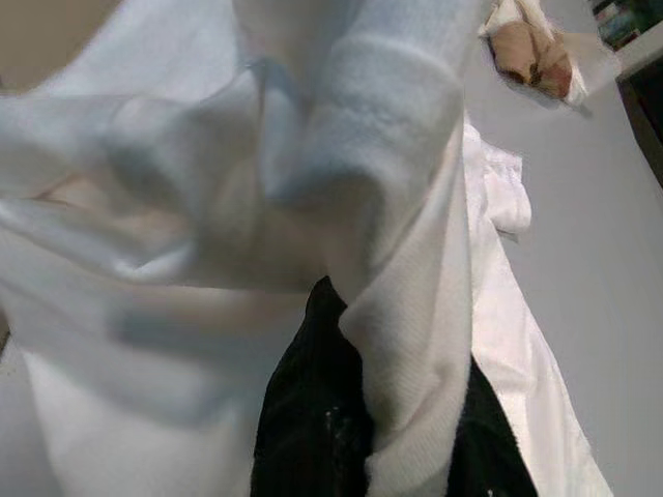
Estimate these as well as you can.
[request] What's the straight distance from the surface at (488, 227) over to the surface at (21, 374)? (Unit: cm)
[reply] ~28.1 cm.
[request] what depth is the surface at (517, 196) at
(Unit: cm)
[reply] ~36.7 cm.
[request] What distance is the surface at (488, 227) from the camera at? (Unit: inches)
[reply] ~12.1 in.
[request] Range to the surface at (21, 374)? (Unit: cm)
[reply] ~13.9 cm.
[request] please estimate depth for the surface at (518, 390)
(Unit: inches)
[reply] ~10.3 in.
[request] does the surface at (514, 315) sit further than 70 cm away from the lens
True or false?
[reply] False.
